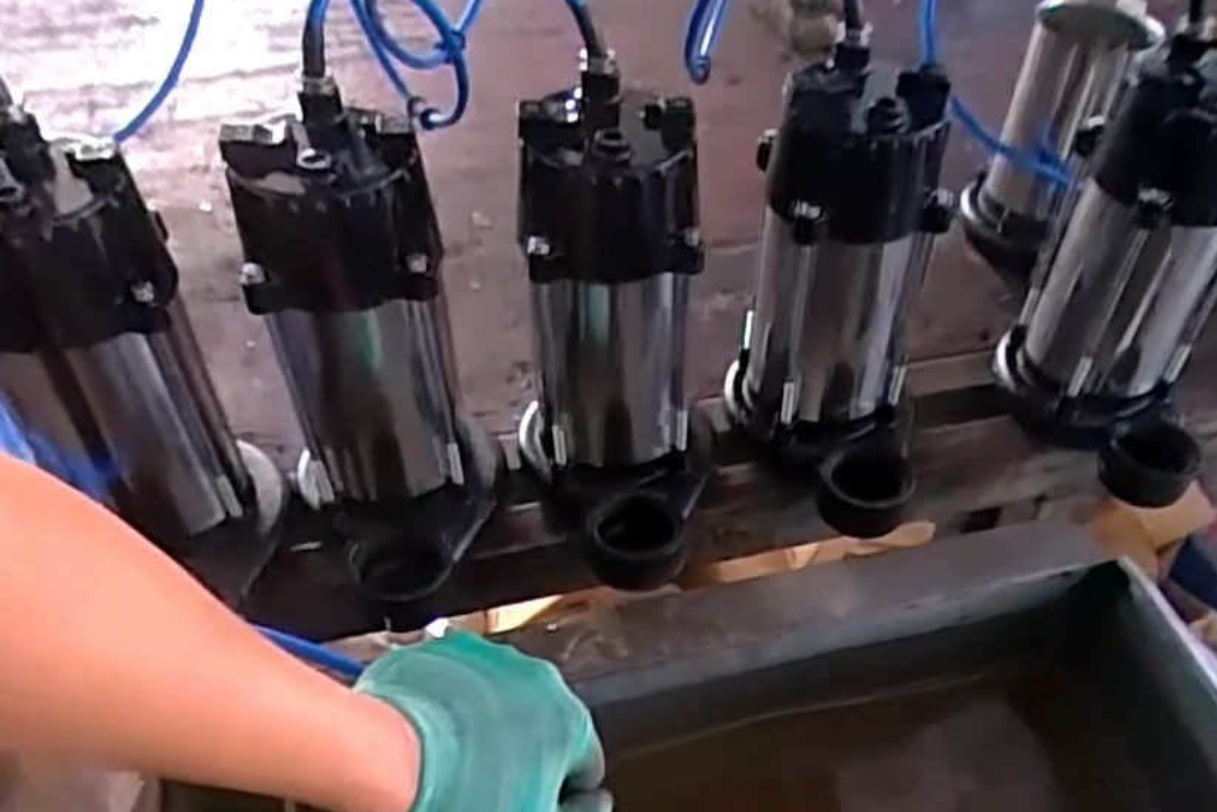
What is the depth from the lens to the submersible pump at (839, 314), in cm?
60.2
